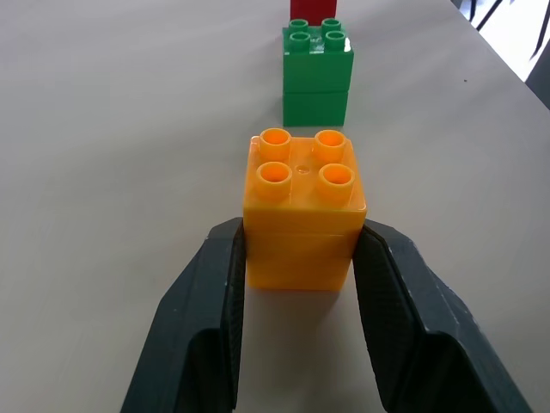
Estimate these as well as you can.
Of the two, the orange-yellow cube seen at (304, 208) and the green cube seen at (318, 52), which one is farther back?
green cube

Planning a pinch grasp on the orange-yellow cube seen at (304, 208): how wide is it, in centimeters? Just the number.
3.0

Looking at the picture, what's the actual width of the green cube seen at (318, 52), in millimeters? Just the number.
31

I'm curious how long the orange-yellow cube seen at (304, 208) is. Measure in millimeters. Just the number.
46

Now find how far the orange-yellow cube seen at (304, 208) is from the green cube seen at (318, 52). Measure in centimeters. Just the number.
9.5

